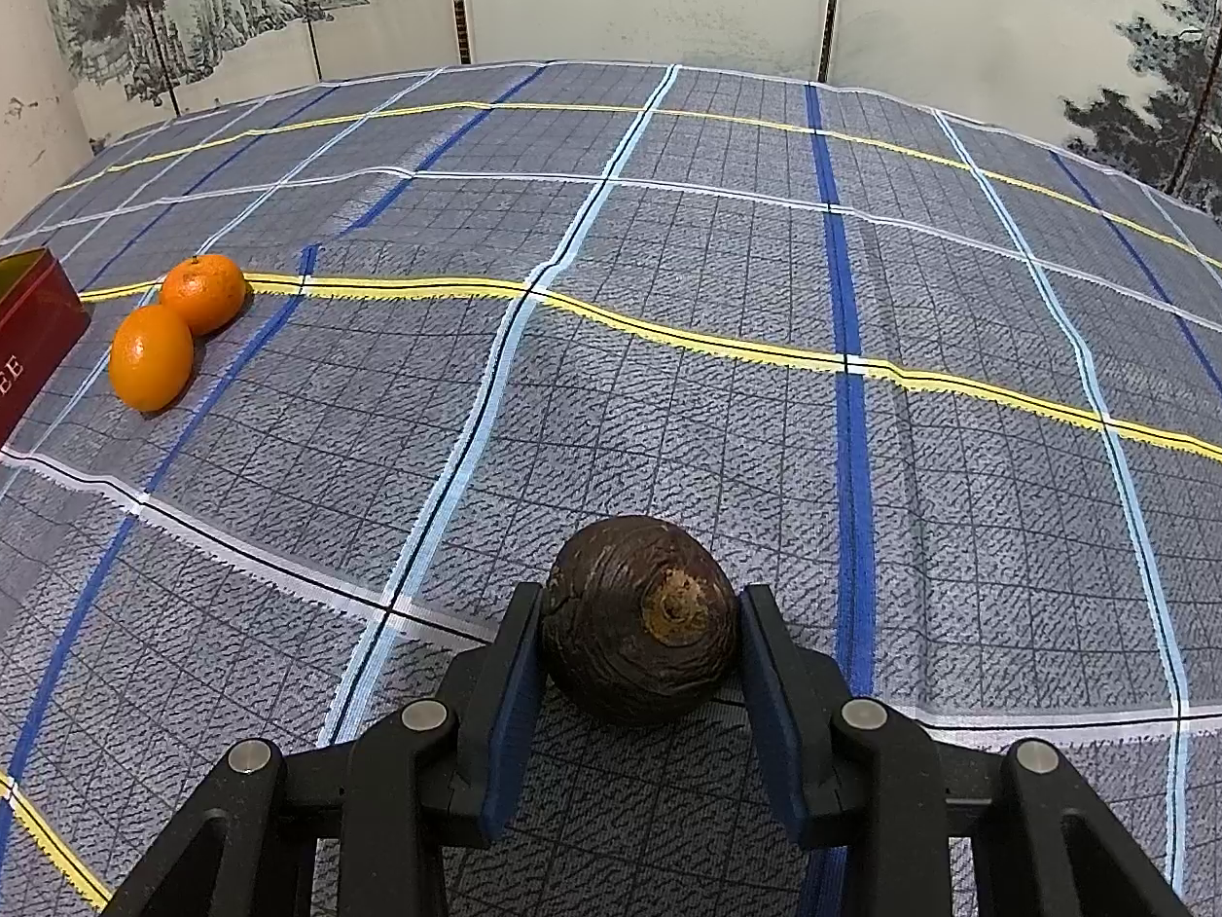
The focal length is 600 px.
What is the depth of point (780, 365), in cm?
17.5
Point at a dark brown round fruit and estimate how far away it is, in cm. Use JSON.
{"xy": [636, 603], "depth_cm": 9.8}
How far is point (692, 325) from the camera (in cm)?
18.6
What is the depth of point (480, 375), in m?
0.172
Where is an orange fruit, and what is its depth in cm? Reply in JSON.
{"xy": [150, 348], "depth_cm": 15.2}
